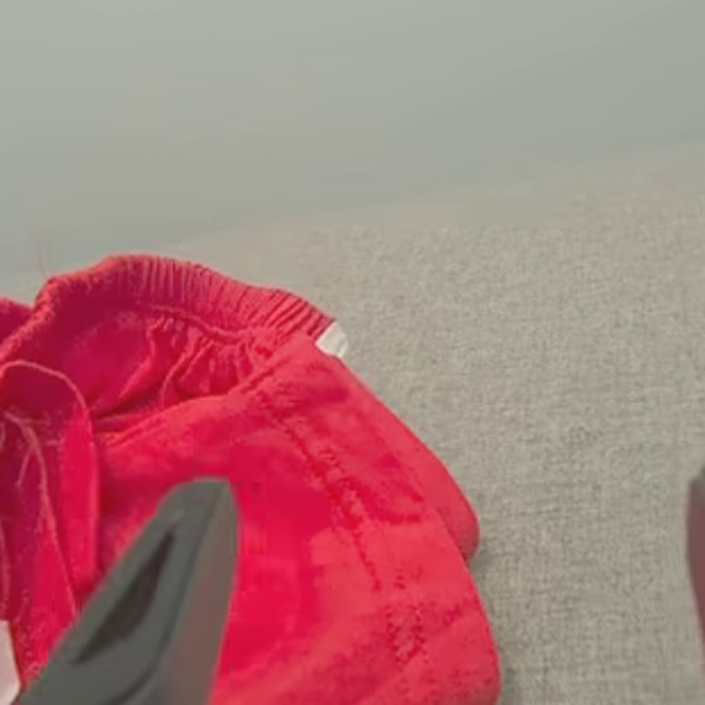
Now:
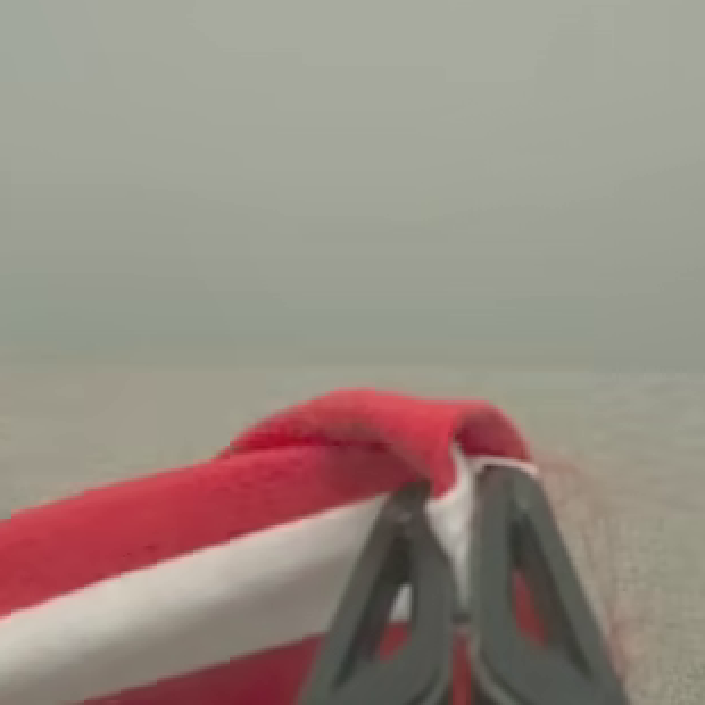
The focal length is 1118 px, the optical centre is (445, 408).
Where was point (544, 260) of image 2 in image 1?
[472, 111]
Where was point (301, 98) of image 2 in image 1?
out of view
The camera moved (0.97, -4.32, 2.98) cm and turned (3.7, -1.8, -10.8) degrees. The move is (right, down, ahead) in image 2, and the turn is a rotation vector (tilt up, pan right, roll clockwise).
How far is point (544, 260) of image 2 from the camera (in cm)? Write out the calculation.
Same point in image 1: (472, 111)
Lens distortion: small
Without the rotation = (472, 111) rotated by (-3.7, 1.8, 10.8) degrees = (554, 200)
Parallax in y = 200 - 260 = -60 px
Pixels from centre = 200 - 408 = -208 px
Depth = (focal length * move down - pixels from centre * move ahead) / parallax = (1118 * (-4.32) - (-208) * 2.98) / (-60) = (-4829.76 - (-619.84)) / (-60) = -4209.92 / (-60) = 70.2 cm
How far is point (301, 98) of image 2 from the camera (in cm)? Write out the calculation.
Same point in image 1: out of view, so can't triangulate
Depth by eye: about 70.5 cm
